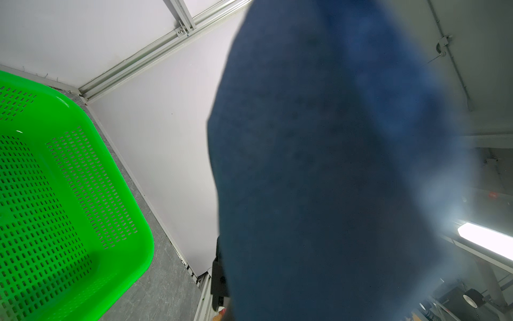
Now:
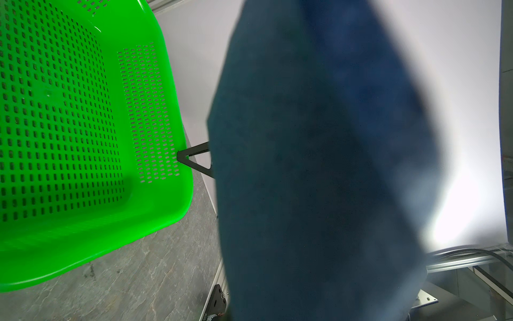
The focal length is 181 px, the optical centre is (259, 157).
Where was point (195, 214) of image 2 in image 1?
[158, 270]
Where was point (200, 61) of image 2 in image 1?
[145, 127]
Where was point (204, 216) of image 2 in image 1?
[170, 270]
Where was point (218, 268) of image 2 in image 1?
[194, 320]
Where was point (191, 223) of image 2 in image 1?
[154, 281]
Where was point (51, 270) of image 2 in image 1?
out of view
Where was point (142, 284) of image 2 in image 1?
out of view
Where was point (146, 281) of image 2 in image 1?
out of view
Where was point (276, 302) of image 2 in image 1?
on the gripper
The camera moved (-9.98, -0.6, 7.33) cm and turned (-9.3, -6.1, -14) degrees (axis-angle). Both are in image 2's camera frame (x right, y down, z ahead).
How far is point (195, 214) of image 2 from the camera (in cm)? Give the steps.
Match in image 1: (158, 270)
Lens distortion: small, but non-square pixels can throw off triangulation
Estimated depth ≈ 48.1 cm
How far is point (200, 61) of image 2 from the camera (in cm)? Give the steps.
Match in image 1: (145, 127)
Lens distortion: small, but non-square pixels can throw off triangulation
Estimated depth ≈ 55.5 cm
